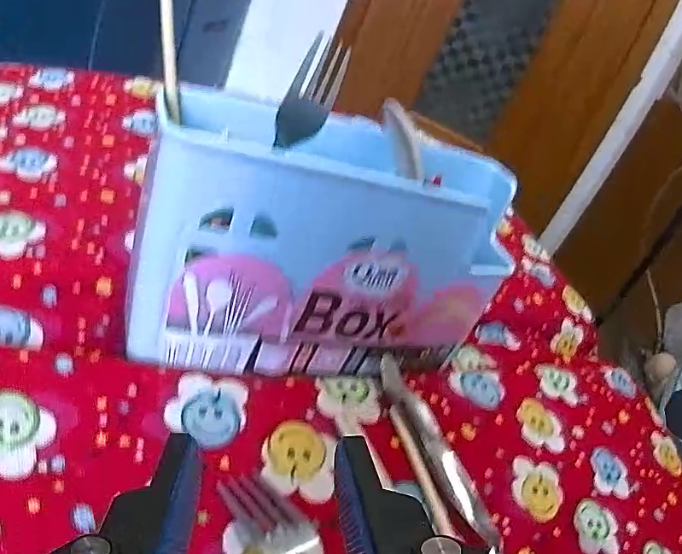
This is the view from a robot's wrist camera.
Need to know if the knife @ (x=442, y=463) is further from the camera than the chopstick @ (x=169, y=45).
yep
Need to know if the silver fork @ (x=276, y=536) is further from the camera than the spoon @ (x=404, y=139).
nope
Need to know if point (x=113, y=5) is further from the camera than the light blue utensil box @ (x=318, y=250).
yep
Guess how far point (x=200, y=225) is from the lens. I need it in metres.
about 0.193 metres
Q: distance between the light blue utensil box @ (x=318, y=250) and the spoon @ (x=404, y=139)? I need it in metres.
about 0.074 metres
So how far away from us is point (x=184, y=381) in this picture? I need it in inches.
about 8.8 inches
